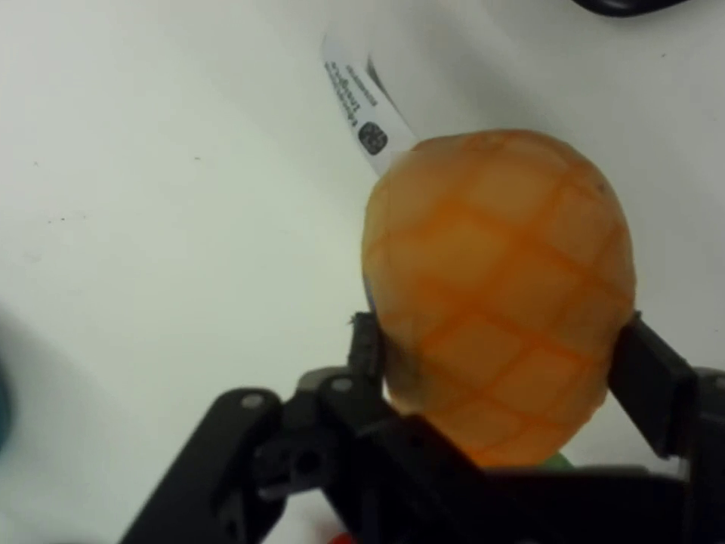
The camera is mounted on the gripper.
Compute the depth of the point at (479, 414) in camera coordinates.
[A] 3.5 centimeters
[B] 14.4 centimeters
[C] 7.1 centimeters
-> [B] 14.4 centimeters
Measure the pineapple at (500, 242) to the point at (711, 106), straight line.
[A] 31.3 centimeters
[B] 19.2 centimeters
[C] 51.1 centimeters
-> [B] 19.2 centimeters
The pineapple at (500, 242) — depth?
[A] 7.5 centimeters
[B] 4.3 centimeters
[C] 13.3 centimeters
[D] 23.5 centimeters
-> [C] 13.3 centimeters
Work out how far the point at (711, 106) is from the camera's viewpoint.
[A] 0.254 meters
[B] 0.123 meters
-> [A] 0.254 meters
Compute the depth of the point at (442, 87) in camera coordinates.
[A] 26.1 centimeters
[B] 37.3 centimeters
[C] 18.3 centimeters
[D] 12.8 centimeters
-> [A] 26.1 centimeters
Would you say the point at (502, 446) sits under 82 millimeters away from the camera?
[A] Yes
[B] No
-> [B] No
